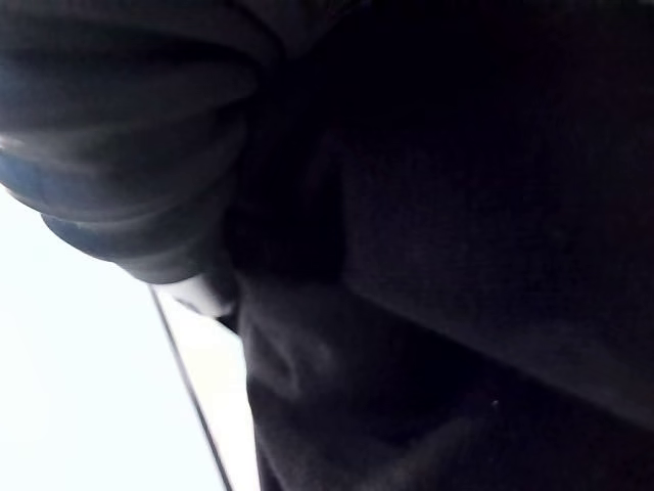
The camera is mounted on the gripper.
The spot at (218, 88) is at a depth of 6.3 centimeters.
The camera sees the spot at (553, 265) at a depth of 4.8 centimeters.
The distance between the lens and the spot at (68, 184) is 6.3 centimeters.
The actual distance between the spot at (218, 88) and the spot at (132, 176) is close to 2.5 centimeters.
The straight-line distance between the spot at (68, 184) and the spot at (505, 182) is 8.3 centimeters.
